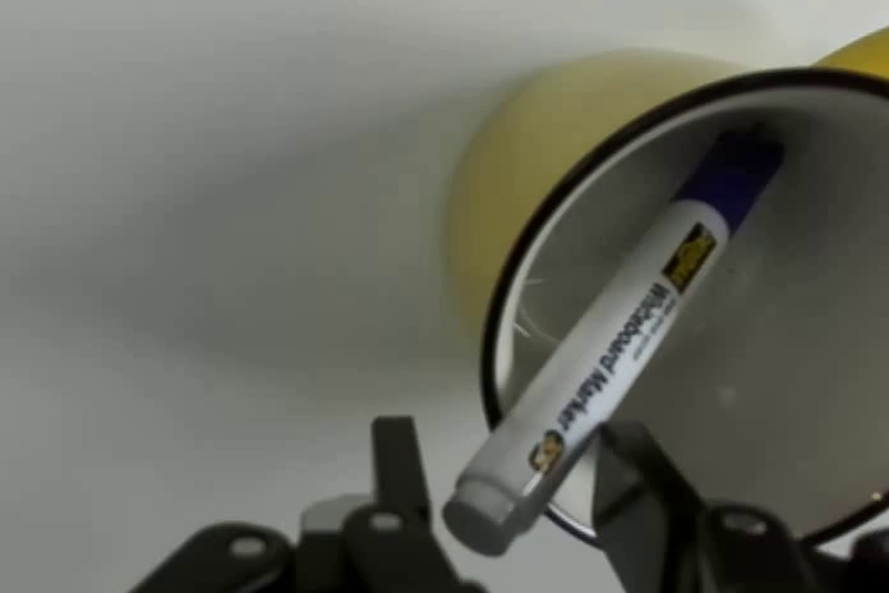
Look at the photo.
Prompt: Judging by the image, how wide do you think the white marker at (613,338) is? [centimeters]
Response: 1.4 cm

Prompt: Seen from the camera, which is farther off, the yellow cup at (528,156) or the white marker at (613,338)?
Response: the yellow cup

